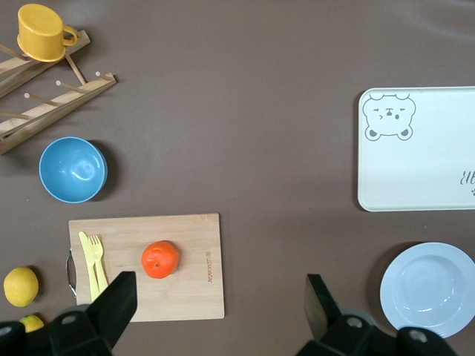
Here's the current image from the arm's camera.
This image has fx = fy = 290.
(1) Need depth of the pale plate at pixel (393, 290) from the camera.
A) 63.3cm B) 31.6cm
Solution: A
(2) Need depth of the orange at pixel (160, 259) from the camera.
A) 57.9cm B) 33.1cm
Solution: A
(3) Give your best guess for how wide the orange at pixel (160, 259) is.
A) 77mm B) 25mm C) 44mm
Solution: A
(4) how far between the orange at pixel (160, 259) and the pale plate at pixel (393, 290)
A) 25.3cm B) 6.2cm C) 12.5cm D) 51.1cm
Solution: D
